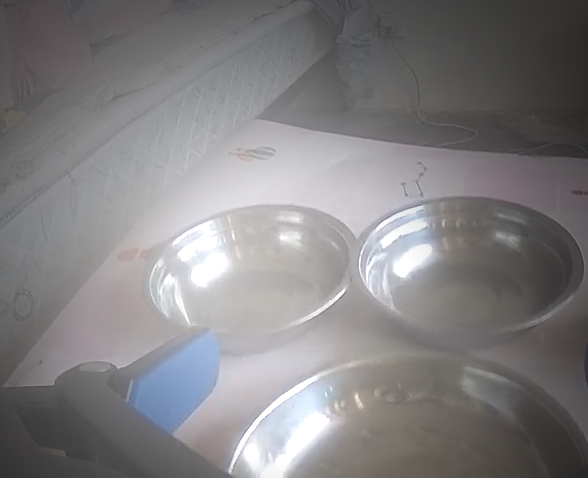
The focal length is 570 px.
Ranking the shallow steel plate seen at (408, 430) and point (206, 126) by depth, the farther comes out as point (206, 126).
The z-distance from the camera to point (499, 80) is 1779 millimeters.
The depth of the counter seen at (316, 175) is 633 millimeters.
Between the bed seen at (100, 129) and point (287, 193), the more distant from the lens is the bed seen at (100, 129).
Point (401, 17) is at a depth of 1799 millimeters.
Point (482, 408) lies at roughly 310 millimeters from the camera.
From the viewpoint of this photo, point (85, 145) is 828 millimeters away.
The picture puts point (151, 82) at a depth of 966 millimeters.
